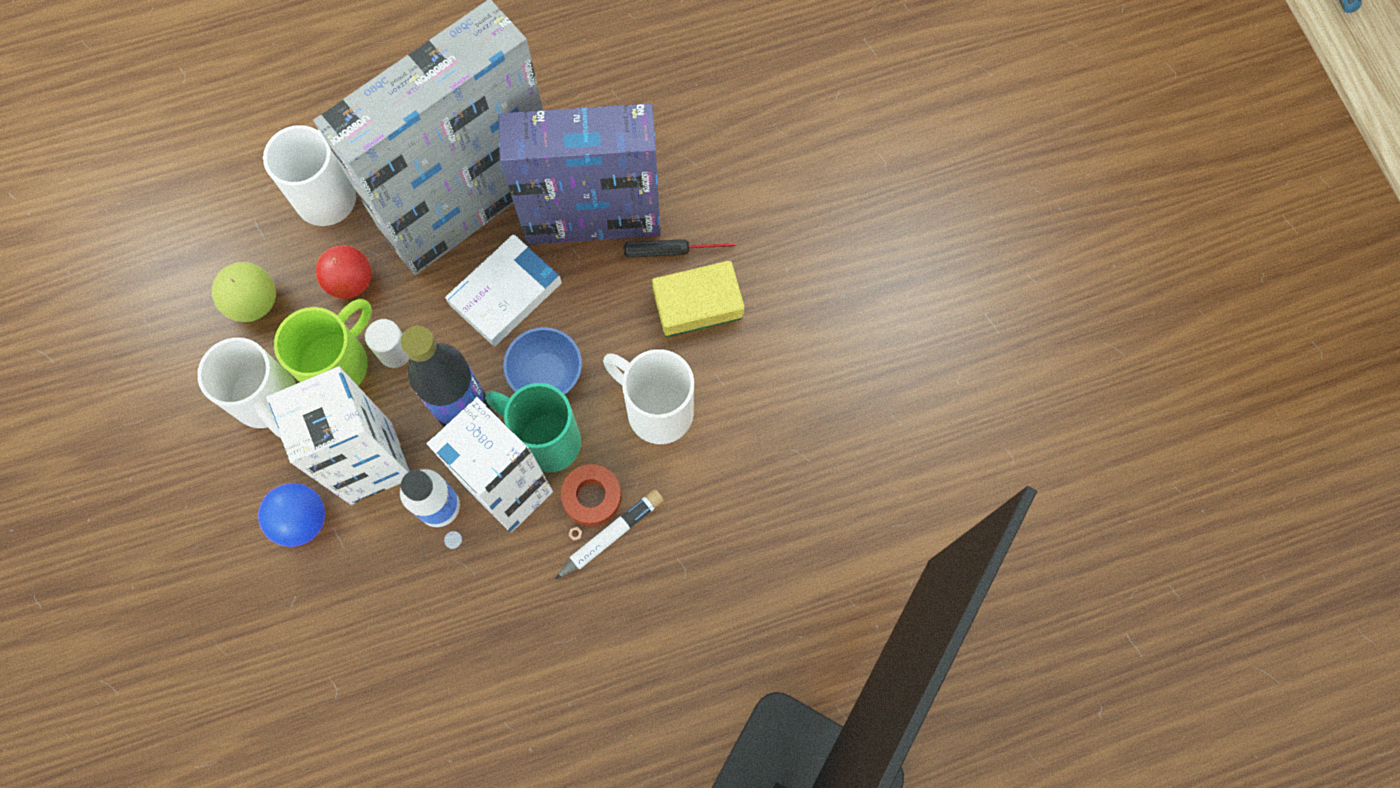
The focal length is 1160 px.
depth of the mug at pixel (302, 163)
I need it in metres.
about 1.35 m

depth of the bottle at pixel (429, 497)
I need it in metres.
about 1.18 m

depth of the box at pixel (582, 172)
I need it in metres.
about 1.20 m

depth of the sponge at pixel (698, 299)
I need it in metres.
about 1.30 m

depth of the point at (343, 194)
I need it in metres.
about 1.34 m

